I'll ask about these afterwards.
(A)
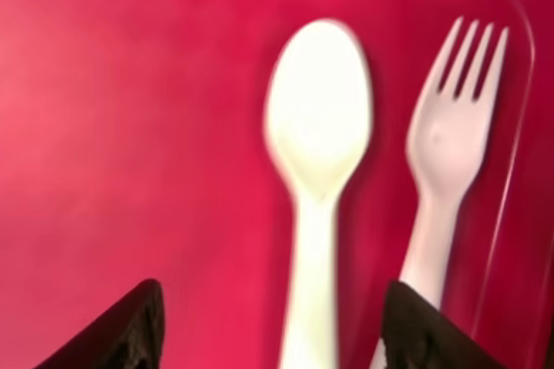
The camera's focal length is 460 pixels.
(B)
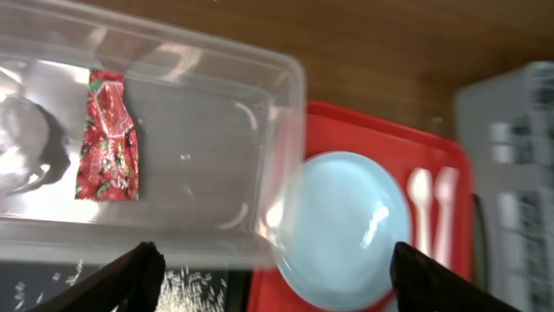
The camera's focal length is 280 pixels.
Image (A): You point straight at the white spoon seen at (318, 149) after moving 1.4 centimeters right and 0.5 centimeters up.
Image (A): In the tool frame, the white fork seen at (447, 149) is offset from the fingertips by 5.6 centimeters right, 0.5 centimeters up and 6.1 centimeters forward.
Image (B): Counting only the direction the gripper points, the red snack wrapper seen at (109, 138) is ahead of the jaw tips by 18.9 centimeters.
